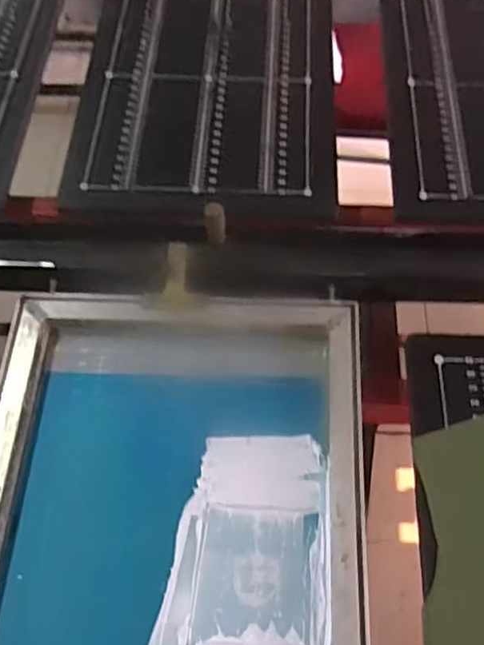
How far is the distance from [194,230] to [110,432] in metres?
0.31

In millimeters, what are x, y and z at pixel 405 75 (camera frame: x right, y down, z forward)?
(258, -370, 1055)

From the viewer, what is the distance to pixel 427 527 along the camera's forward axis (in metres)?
0.62

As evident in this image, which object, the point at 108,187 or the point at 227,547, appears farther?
the point at 108,187

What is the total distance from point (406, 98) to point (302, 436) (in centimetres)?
59.9

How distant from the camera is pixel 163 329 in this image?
2.526ft

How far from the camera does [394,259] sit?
0.81m

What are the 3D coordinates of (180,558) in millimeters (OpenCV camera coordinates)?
(-65, 248, 608)

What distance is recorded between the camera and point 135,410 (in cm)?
72.8

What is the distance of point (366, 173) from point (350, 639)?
2.229 feet

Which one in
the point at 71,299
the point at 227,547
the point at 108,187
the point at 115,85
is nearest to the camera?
the point at 227,547

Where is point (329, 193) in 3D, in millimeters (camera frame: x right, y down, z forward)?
(124, -169, 913)

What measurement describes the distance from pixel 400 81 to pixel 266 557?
0.78 m

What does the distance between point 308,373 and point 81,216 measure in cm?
40.7

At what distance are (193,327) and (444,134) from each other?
0.50m

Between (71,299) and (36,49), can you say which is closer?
(71,299)

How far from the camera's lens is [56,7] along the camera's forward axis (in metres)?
1.18

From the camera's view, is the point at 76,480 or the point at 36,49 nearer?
the point at 76,480

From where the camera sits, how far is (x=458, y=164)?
3.067ft

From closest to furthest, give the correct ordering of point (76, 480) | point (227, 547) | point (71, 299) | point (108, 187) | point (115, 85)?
point (227, 547) < point (76, 480) < point (71, 299) < point (108, 187) < point (115, 85)

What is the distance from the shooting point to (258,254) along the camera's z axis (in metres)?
0.83

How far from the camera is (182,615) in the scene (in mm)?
570

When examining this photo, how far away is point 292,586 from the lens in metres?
0.59
